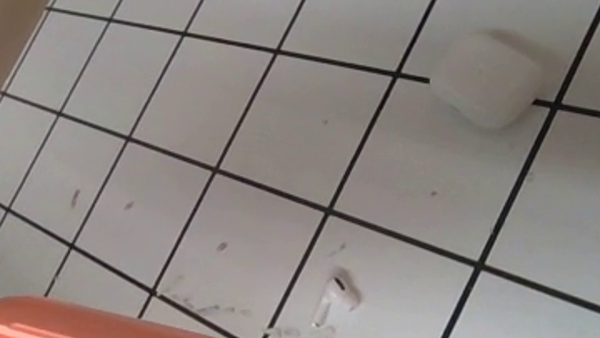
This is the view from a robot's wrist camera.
Tell me the width of the small white block at x=487, y=79 in the real world.
1. 0.125 meters
2. 0.593 meters
3. 0.057 meters
4. 0.272 meters
3
depth from camera for the small white block at x=487, y=79
1. 0.375 meters
2. 0.203 meters
1
